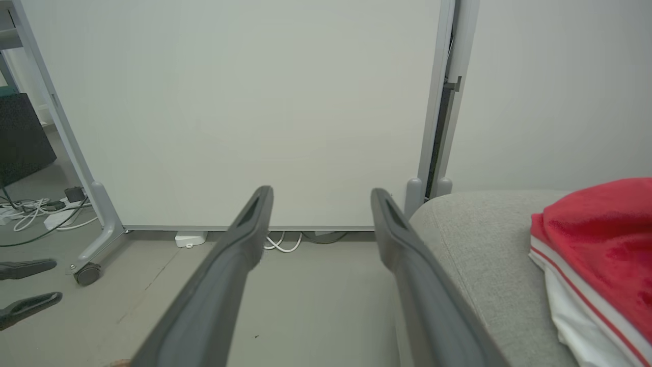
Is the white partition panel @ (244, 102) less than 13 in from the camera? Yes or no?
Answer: no
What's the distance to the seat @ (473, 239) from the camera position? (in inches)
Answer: 12.1
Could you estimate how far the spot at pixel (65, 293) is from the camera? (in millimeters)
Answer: 668
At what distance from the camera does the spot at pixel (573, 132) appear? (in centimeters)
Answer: 59.4
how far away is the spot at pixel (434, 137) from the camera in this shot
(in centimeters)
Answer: 63.6
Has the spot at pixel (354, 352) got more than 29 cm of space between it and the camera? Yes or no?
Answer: yes
